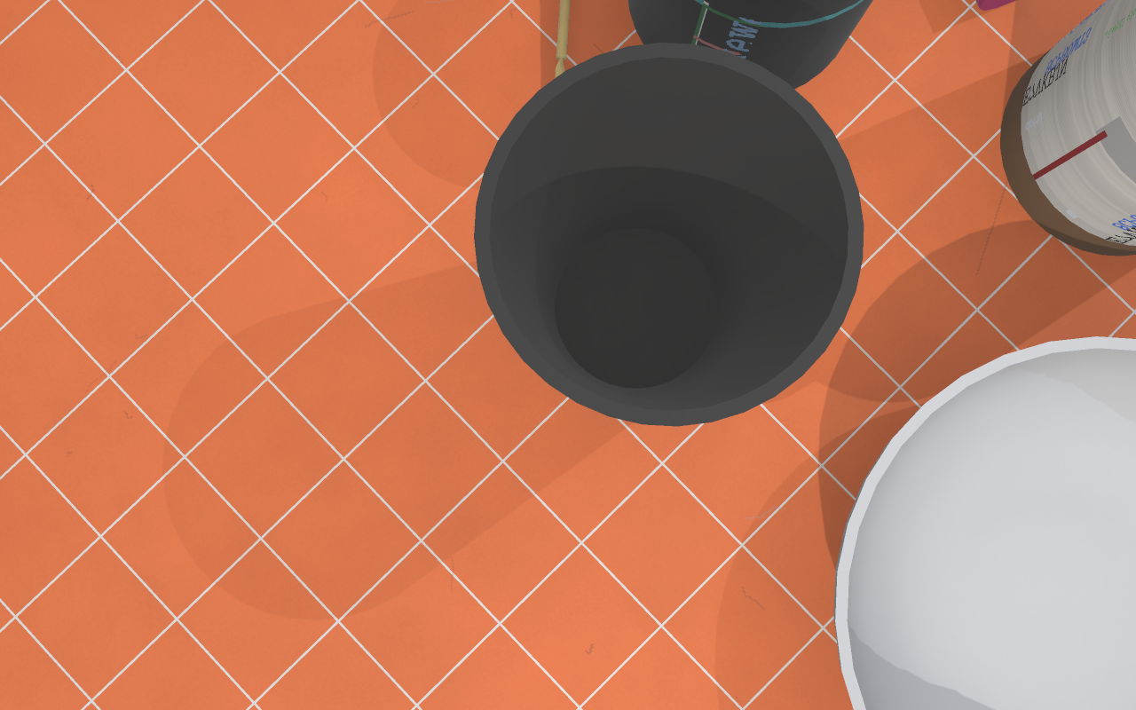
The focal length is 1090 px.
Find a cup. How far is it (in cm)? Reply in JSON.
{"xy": [668, 234], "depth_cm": 31.5}
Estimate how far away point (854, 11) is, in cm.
26.9
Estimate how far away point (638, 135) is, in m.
0.249
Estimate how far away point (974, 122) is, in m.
0.323
